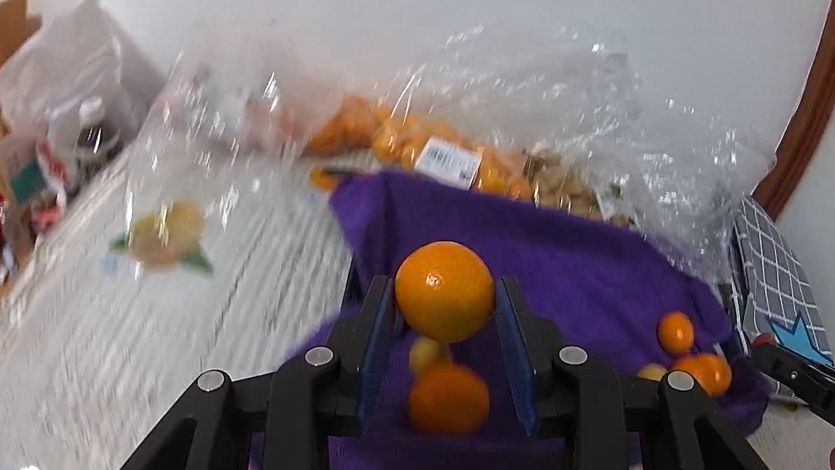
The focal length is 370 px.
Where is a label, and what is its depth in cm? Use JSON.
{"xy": [450, 161], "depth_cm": 35.5}
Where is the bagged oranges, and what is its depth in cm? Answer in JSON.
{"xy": [390, 136], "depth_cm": 36.0}
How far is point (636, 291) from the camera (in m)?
0.30
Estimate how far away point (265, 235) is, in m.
0.24
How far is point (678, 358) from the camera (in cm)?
23.6
